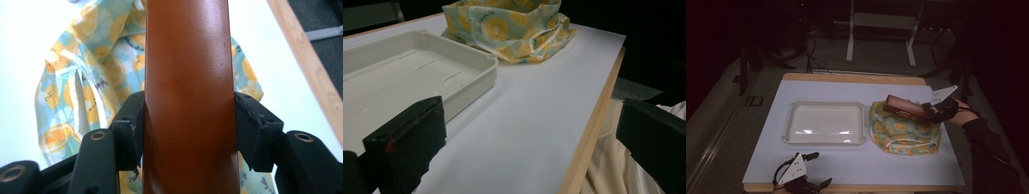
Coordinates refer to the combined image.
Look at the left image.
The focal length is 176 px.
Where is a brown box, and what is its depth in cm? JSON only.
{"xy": [188, 97], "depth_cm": 9.2}
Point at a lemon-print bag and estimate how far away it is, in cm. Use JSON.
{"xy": [80, 100], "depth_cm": 20.7}
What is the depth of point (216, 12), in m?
0.101
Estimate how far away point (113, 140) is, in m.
0.066
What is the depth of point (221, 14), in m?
0.101
